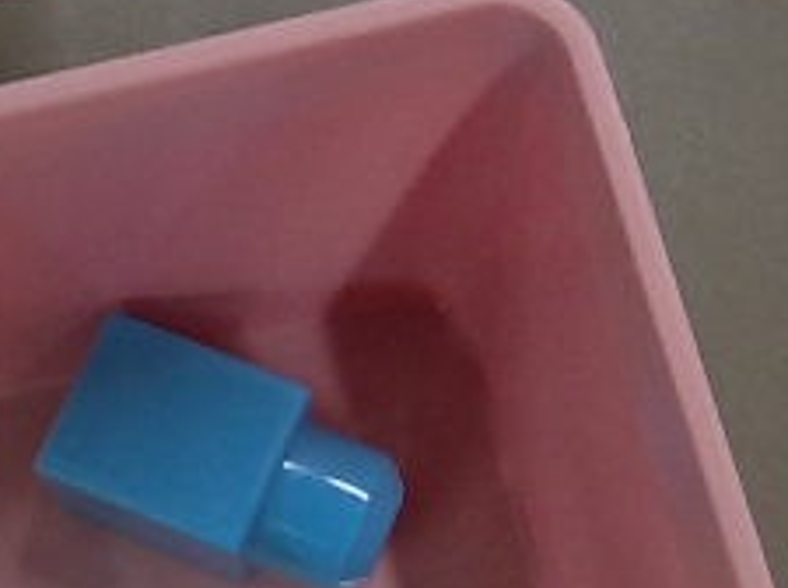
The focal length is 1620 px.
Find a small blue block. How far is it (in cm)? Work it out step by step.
Pixel: (183, 442)
Endpoints: (71, 399), (388, 531)
Size in pixels = sqrt((388 - 71)^2 + (531 - 399)^2) = 343 px
True size ≈ 5.8 cm
Depth = focal length * true size / size in pixels = 1620 * 5.8 / 343 = 27.4 cm
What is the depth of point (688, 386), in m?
0.199
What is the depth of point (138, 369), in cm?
27.5
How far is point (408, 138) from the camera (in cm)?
24.8
